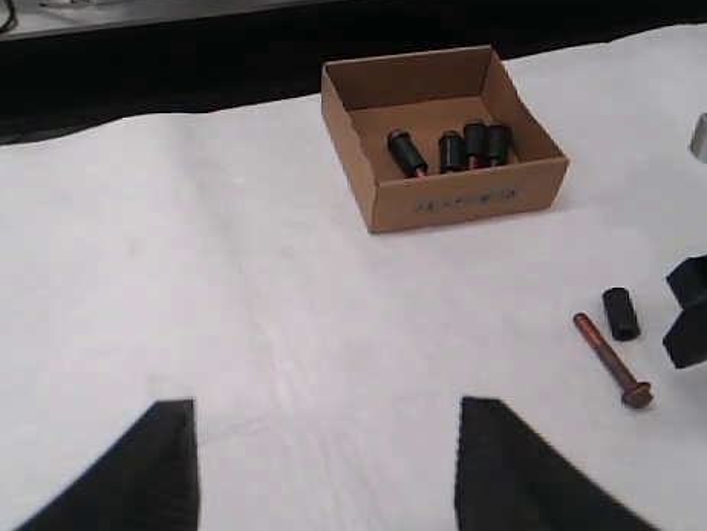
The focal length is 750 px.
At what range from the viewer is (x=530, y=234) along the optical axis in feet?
1.943

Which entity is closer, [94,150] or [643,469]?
[643,469]

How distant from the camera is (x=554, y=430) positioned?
1.601 feet

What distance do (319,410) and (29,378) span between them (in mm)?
186

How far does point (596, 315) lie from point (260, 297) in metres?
0.239

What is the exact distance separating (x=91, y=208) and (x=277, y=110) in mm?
186

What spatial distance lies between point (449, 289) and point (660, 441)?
0.166 m

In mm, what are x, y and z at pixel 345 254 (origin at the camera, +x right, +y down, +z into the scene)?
(-6, -8, 565)

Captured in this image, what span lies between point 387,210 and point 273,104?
0.584ft

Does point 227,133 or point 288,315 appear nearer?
point 288,315

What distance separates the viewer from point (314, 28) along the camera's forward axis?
0.690 metres

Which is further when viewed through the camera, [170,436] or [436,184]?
[436,184]

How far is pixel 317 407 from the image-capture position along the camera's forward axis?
1.584 feet

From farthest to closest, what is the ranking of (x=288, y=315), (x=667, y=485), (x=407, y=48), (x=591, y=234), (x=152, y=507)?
(x=407, y=48)
(x=591, y=234)
(x=288, y=315)
(x=667, y=485)
(x=152, y=507)

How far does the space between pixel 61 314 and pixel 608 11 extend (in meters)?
0.619

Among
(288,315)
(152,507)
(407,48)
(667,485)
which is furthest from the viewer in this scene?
(407,48)

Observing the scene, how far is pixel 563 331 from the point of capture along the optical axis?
1.764 feet

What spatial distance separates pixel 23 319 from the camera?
19.92 inches

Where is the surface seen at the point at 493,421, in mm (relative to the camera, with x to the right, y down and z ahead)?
(19, 22, 107)

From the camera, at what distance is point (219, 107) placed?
0.690 m

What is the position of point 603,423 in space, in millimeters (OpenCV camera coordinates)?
(159, 100, 494)

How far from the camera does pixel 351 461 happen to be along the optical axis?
462mm

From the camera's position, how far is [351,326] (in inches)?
20.63
